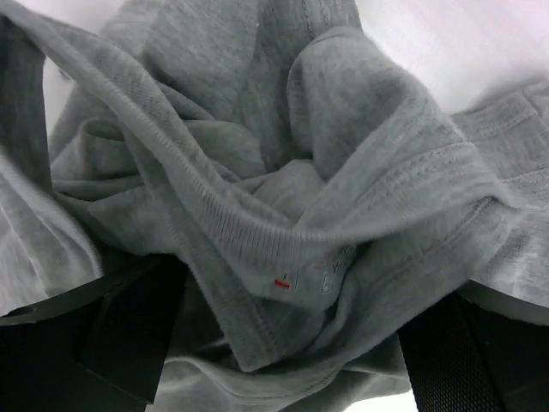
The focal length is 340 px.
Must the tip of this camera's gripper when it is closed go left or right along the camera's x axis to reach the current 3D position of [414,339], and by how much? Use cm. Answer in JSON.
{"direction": "right", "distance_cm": 4.4}

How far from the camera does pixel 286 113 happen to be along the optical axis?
0.122 meters

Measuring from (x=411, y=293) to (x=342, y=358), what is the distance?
1.02 inches

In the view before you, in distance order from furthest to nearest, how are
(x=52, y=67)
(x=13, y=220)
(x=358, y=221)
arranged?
1. (x=52, y=67)
2. (x=13, y=220)
3. (x=358, y=221)

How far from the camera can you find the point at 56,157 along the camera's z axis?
11.9cm

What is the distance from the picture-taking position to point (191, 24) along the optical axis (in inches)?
4.12

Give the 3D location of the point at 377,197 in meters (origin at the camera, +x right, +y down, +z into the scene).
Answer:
(0.023, -0.002, 0.078)

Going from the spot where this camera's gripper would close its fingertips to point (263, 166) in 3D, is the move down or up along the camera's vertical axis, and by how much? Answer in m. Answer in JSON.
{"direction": "up", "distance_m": 0.033}

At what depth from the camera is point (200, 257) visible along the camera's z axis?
89mm

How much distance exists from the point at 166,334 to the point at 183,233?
0.172 feet

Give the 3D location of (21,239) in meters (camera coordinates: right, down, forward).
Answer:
(-0.079, 0.010, 0.102)

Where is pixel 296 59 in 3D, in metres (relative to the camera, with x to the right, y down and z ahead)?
(0.006, -0.049, 0.112)

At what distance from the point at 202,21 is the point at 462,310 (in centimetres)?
11.1

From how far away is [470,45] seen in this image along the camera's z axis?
0.133m

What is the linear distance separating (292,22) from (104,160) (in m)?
0.079

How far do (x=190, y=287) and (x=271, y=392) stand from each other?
1.76 inches

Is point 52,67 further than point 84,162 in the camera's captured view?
Yes

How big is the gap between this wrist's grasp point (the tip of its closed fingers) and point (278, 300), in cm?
6.2

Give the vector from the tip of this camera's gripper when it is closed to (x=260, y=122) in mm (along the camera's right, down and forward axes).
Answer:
(-8, -50, -28)

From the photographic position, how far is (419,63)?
135 millimetres

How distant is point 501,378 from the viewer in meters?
0.067

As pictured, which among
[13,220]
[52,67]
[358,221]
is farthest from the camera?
[52,67]

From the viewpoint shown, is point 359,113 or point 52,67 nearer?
point 359,113

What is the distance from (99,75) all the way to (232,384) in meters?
0.095

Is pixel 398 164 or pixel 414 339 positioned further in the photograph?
pixel 414 339

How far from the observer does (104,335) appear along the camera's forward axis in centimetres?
8.4

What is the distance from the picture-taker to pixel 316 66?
10.4 cm
